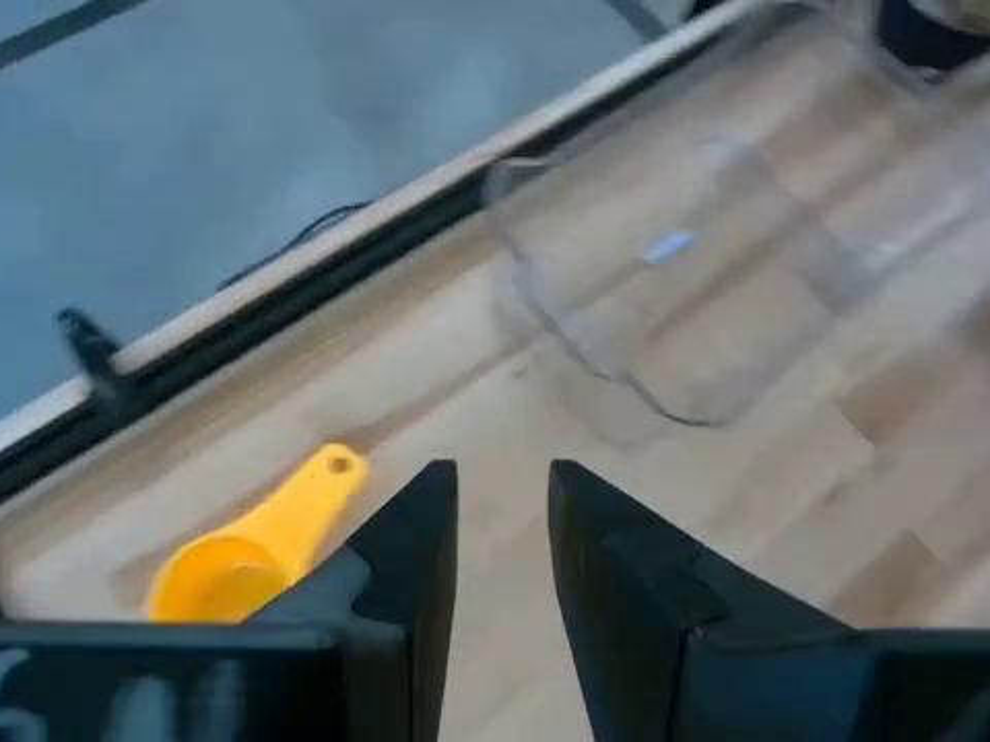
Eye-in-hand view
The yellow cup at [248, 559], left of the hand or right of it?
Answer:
Left
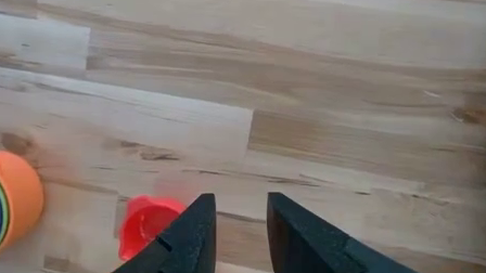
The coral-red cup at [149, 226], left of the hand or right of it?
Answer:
Left
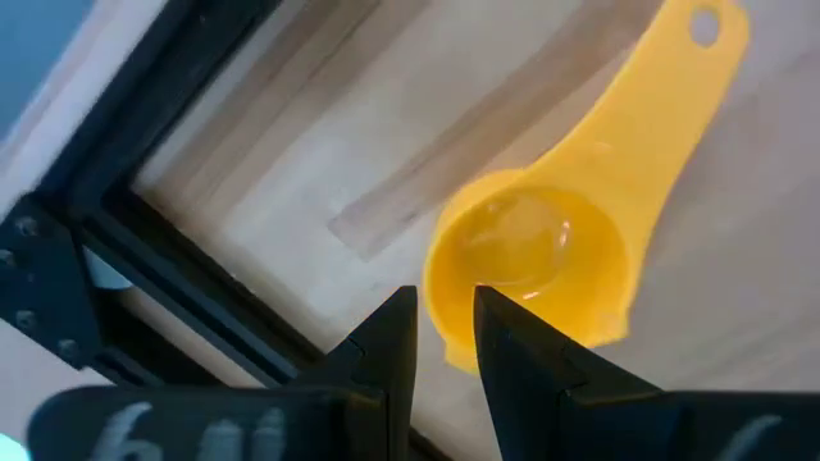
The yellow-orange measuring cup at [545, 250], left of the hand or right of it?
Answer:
Right
